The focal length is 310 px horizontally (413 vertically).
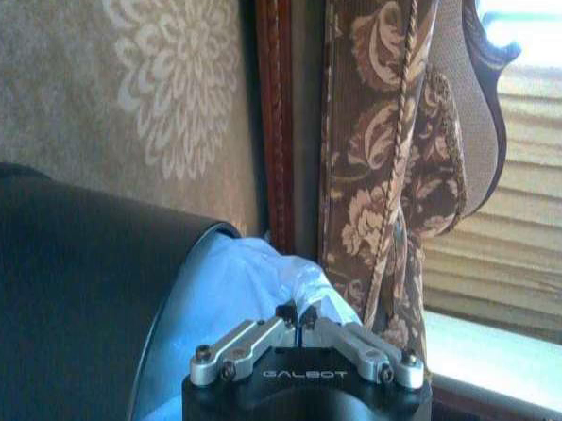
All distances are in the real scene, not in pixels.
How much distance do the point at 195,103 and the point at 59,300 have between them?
0.506 metres

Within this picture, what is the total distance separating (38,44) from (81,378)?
31.2 centimetres

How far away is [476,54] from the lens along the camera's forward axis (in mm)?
1464

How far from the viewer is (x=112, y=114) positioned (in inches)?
18.13

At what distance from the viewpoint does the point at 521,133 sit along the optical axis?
2090 millimetres

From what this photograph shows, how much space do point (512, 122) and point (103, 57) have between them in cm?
246.7

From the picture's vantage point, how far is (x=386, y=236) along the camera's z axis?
2.941ft

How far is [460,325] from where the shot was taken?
267.4cm

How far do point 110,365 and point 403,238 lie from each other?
3.775 ft

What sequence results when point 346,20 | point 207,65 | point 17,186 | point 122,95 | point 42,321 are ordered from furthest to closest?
point 207,65 → point 346,20 → point 122,95 → point 17,186 → point 42,321

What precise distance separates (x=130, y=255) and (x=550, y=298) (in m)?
3.506

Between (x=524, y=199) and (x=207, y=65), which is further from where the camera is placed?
(x=524, y=199)

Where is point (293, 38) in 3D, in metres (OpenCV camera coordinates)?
(0.029, -0.308, 0.729)

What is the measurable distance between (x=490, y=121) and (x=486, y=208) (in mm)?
1054

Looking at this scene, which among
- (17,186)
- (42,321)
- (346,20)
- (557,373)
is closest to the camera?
(42,321)

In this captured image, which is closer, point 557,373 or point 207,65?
point 207,65

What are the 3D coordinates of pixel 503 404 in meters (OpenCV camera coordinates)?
(1.611, 1.053, 2.203)

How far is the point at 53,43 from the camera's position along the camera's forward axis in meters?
0.365

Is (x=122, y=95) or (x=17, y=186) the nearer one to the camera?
(x=17, y=186)

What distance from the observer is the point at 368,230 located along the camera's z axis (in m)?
0.855

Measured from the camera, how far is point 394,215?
87.2 centimetres

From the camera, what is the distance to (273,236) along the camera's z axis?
1071 mm

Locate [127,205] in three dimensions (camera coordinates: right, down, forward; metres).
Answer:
(-0.138, -0.003, 0.274)
